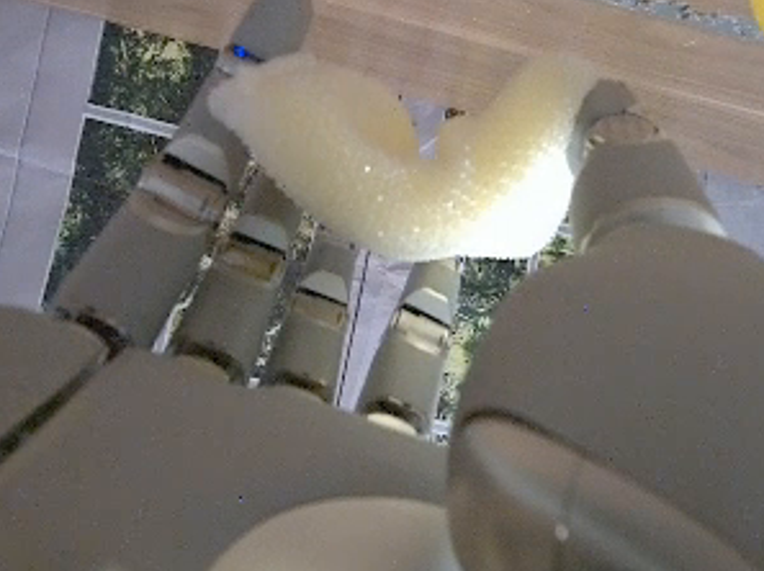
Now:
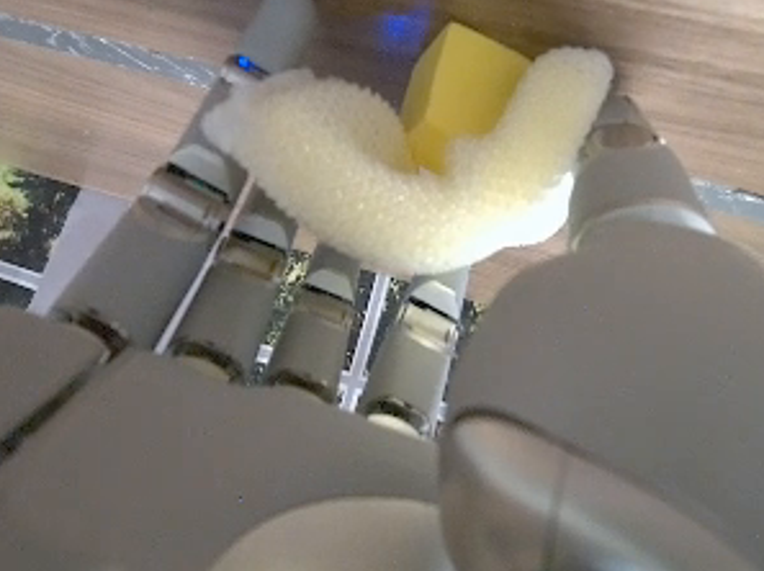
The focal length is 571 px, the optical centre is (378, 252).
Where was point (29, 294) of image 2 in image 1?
out of view
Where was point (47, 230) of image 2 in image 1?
out of view
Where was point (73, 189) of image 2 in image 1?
out of view
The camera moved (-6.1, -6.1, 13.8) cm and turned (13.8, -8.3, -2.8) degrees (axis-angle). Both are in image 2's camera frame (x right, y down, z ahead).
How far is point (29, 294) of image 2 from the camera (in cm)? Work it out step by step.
In image 1: out of view, so can't triangulate
Estimated depth ~ 46.3 cm
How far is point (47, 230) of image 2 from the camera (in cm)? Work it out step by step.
In image 1: out of view, so can't triangulate
Estimated depth ~ 47.7 cm
